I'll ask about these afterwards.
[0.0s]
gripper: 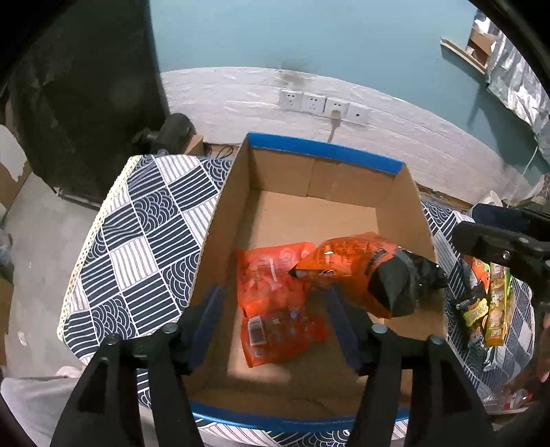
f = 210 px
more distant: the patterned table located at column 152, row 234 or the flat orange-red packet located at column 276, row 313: patterned table
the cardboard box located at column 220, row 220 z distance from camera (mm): 211
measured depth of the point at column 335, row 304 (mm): 94
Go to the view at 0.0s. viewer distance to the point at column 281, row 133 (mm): 787
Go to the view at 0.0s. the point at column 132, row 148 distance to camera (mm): 617
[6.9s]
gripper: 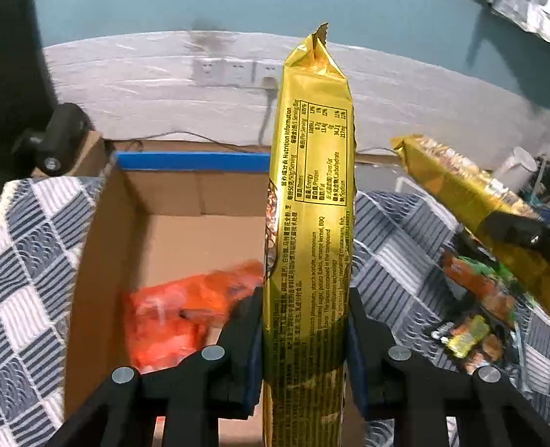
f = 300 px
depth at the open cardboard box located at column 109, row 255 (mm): 279
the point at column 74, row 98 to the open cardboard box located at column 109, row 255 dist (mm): 790
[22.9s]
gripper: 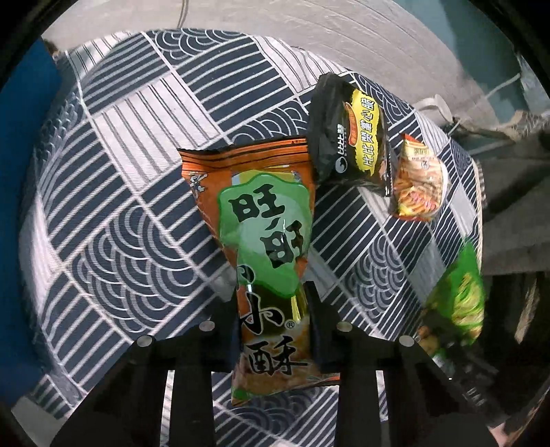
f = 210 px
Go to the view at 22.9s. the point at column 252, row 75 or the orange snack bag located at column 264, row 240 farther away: point at column 252, row 75
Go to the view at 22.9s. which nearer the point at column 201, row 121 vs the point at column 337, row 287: point at column 201, row 121
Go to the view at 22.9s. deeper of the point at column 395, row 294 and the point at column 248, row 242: point at column 395, row 294
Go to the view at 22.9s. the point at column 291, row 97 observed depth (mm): 142
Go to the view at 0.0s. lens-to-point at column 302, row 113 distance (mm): 688
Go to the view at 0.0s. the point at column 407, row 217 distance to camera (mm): 234
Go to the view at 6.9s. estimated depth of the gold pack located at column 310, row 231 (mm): 98
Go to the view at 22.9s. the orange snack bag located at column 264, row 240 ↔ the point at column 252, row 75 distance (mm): 135
